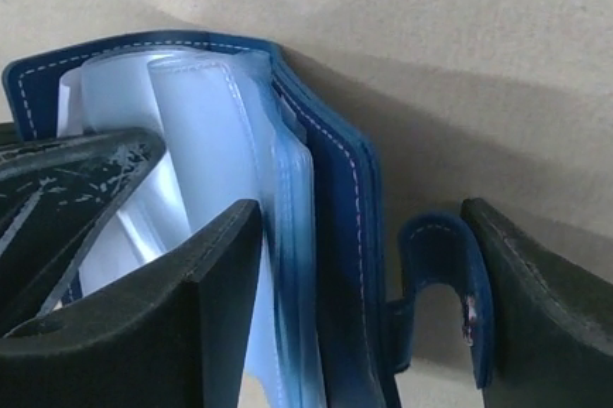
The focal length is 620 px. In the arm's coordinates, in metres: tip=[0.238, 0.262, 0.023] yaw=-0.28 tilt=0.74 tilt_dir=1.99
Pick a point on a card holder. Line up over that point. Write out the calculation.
Card holder: pixel (362, 322)
Going straight down, the gripper lands at: (360, 211)
Gap right in the image ≈ 0.015 m
Gap up in the image ≈ -0.011 m
Image right, in the arm's axes = (cos(yaw), sin(yaw)) = (cos(-0.28), sin(-0.28)) = (0.961, -0.276)
Image up, in the arm's axes = (-sin(yaw), cos(yaw)) = (0.276, 0.961)
Move = gap right · image right + gap up · image up = 0.015 · (0.961, -0.276) + (-0.011) · (0.276, 0.961) = (0.011, -0.015) m
Goal = tip + move = (0.238, 0.262) + (0.011, -0.015) = (0.249, 0.247) m
Distance to move = √(0.011² + (-0.015)²) = 0.019 m
Lined up before moving (within 0.02 m)? 0.019 < 0.02, so yes
